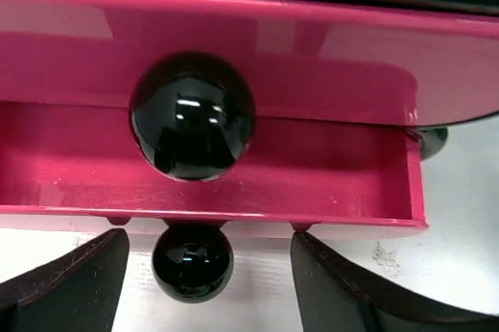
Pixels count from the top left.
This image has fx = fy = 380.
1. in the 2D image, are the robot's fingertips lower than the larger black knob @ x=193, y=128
Yes.
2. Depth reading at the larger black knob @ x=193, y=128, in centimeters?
7.8 cm.
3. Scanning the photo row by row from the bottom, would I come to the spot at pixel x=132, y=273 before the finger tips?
Yes.
